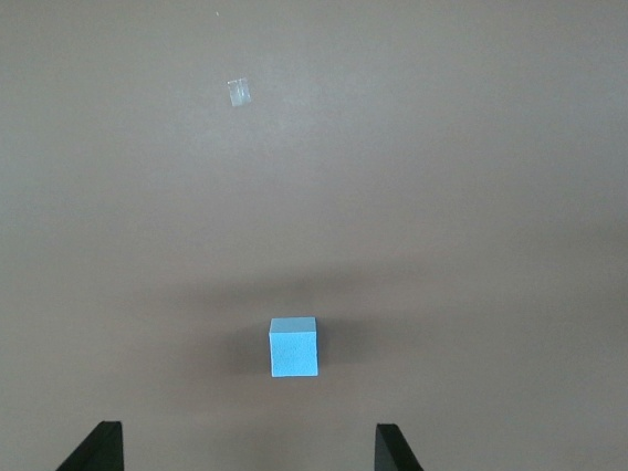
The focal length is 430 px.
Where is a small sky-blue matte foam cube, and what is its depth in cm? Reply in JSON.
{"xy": [292, 334], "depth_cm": 53.0}
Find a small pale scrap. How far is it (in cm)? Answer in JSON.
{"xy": [238, 87], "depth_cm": 53.0}
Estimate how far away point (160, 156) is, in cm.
55.1
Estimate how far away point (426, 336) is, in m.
0.59
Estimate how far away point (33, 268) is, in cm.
58.7
